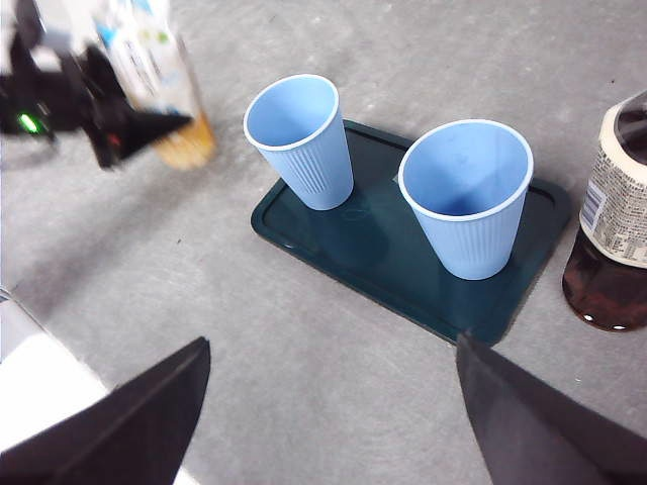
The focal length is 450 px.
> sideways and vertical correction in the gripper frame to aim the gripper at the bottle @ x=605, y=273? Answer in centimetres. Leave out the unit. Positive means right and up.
+15.6, -4.0
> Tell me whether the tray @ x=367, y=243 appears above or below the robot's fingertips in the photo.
above
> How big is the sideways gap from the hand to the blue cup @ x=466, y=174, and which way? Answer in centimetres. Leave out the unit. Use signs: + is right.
+10.3
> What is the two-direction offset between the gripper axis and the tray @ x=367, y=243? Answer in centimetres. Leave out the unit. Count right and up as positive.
+3.2, -8.0
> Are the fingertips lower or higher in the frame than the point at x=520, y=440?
higher
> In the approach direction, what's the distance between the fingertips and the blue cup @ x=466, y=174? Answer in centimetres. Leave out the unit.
24.1
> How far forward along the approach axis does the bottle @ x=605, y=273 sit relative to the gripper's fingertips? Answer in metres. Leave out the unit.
0.133
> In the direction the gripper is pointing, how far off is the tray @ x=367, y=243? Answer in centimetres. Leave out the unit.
28.4
